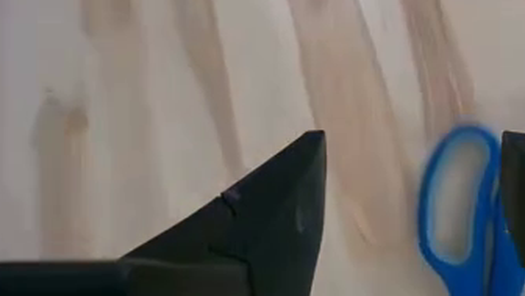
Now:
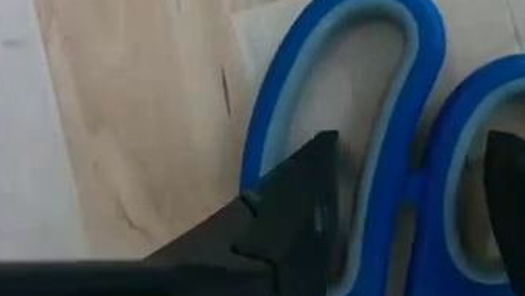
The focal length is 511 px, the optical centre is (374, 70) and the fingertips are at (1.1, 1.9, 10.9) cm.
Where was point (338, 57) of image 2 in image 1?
[456, 166]
